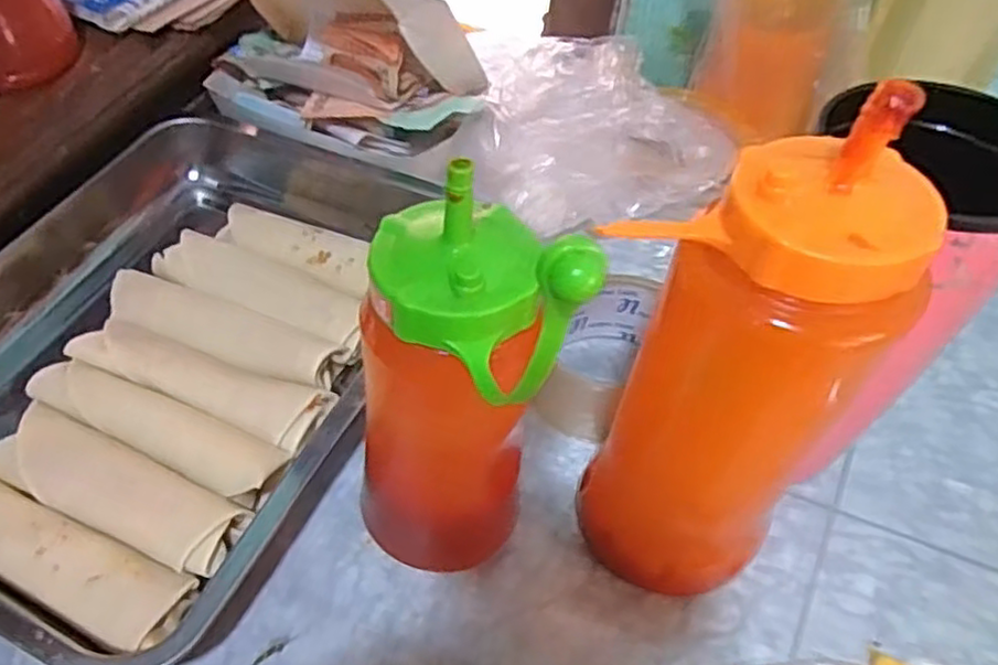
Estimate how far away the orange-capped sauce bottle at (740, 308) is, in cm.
29.5
